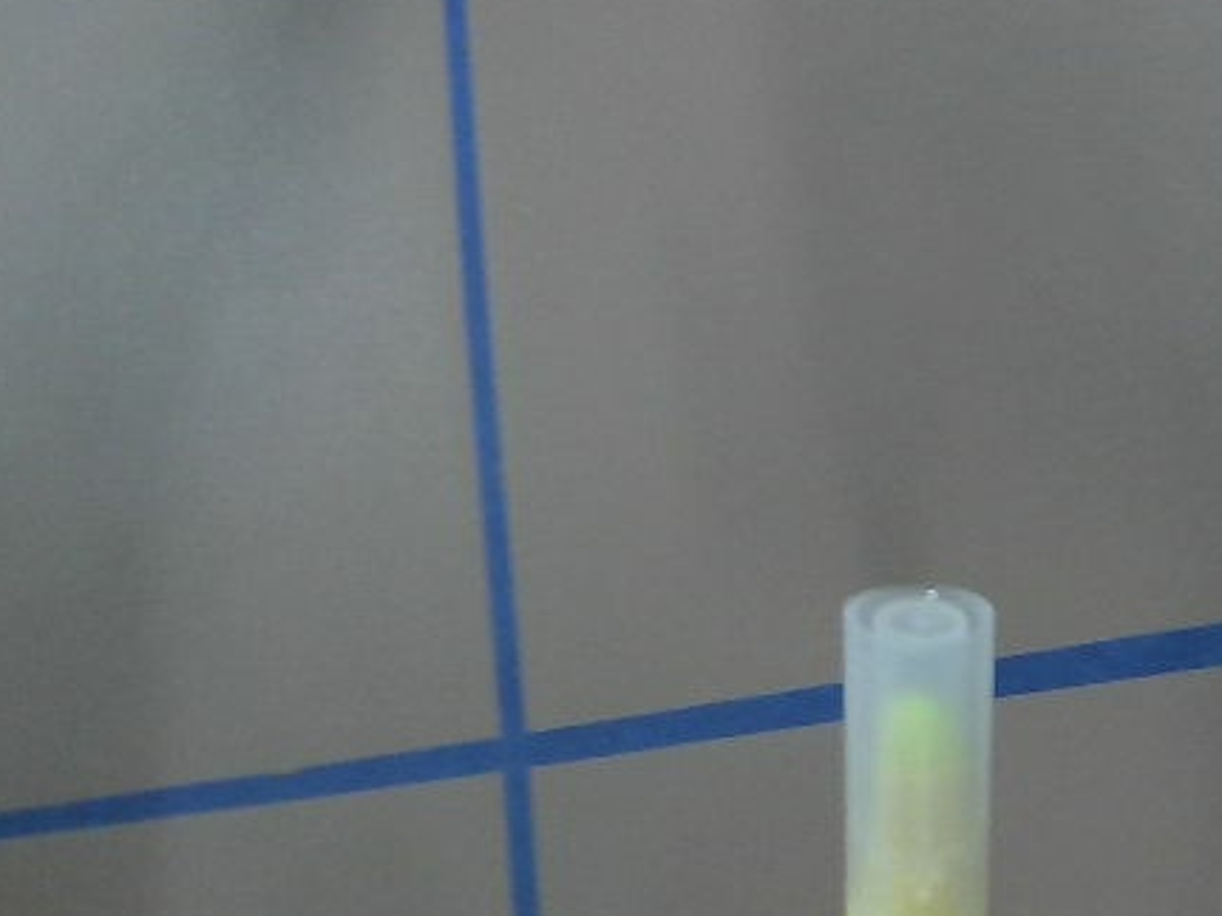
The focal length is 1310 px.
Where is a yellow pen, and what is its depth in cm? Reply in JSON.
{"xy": [920, 642], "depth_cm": 18.8}
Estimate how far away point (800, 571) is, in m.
0.368
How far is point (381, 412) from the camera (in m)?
0.455
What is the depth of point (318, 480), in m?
0.462
